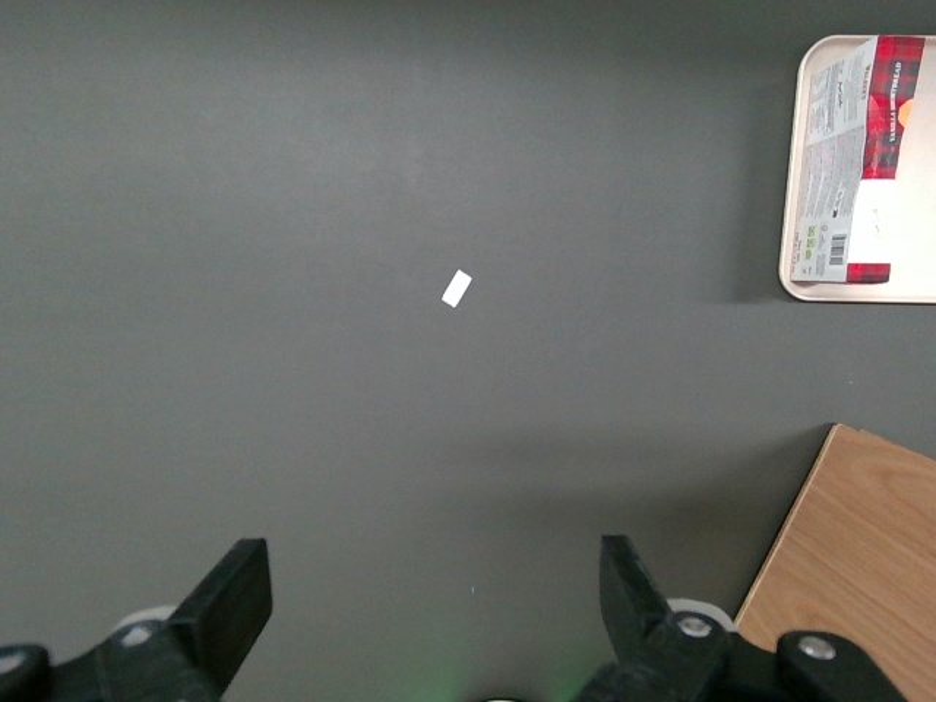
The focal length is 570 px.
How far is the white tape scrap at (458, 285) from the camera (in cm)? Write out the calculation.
Real size ~ 3.9 cm
Endpoints: (448, 304), (466, 272)
Apparent size = sqrt((466 - 448)**2 + (304 - 272)**2) = 37 px
Distance from the camera = focal length * real size / apparent size = 570 * 3.9 / 37 = 60.1 cm
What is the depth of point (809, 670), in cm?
9.0
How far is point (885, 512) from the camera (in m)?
0.525
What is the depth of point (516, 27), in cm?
57.4
